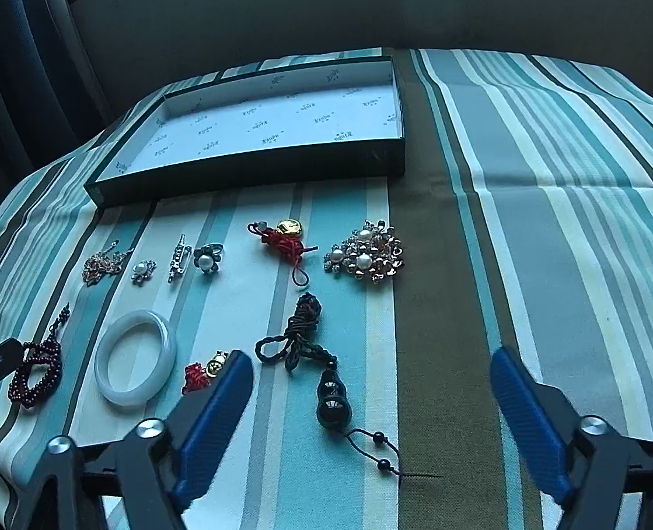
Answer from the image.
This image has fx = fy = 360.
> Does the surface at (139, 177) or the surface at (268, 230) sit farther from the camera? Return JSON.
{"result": "surface at (139, 177)"}
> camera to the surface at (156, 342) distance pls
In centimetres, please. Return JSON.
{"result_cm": 21.8}
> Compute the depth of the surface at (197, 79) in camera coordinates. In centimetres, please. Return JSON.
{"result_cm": 61.9}
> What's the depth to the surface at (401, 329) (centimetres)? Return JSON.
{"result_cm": 19.3}
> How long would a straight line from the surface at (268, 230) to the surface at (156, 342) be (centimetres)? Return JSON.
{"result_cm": 11.1}
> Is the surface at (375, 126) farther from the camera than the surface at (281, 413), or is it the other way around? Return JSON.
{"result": "surface at (375, 126)"}
